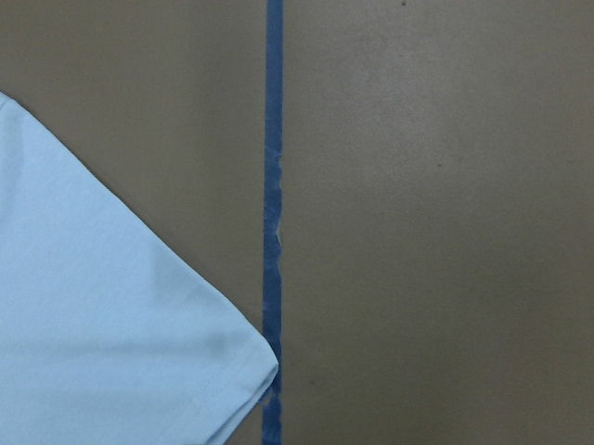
The range from the camera to the surface at (16,386) is 232 mm.
The distance separating the surface at (567,120) and the surface at (535,259) is roughly 76 mm.
The camera sees the surface at (453,221) at a depth of 224 mm.
The segment joining the surface at (316,43) and the surface at (65,263) has a length of 193 mm.
The range from the camera to the surface at (567,120) is 226 mm.
The depth of the surface at (207,385) is 224 mm.
Measured from the camera, the surface at (535,259) is 216 mm away.
